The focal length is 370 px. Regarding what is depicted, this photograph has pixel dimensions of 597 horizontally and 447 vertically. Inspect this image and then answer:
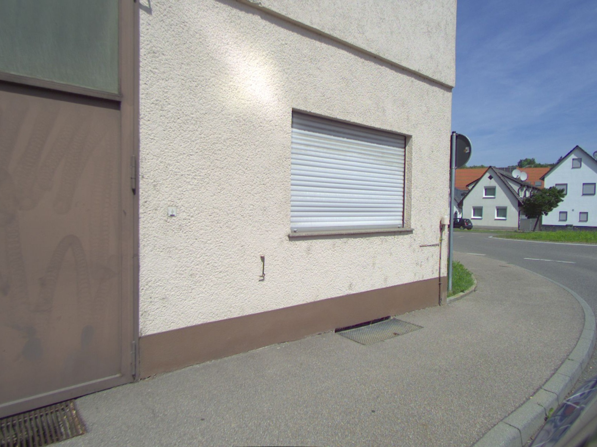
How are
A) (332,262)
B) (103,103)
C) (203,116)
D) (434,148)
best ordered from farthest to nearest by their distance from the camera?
1. (434,148)
2. (332,262)
3. (203,116)
4. (103,103)

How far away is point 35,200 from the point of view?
2368 millimetres

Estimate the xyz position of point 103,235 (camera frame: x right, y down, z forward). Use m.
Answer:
(-1.45, 0.09, 2.68)

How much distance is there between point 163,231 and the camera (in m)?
2.99

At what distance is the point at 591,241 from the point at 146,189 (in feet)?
78.0

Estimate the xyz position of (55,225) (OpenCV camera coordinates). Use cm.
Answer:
(-168, 2, 246)

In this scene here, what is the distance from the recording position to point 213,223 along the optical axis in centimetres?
328

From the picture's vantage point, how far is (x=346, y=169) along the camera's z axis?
4.54 meters

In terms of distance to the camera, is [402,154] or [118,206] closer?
[118,206]

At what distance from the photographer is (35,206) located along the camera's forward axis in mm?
2366

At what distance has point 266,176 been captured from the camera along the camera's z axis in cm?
365

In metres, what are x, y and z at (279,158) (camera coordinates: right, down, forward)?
(-0.20, -0.63, 3.76)

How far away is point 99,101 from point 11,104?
53 cm

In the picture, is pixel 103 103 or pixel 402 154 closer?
pixel 103 103

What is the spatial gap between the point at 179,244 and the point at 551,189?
4416 centimetres

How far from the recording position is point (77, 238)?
8.33 ft

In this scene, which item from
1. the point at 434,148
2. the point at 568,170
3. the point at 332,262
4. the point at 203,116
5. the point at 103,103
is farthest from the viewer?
the point at 568,170

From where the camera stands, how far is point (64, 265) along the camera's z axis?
2.49 m

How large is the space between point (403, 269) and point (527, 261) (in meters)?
10.6

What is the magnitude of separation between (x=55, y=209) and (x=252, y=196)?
165 centimetres

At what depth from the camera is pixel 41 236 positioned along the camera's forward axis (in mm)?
2399

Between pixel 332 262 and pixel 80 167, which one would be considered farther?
pixel 332 262

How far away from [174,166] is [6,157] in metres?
1.13
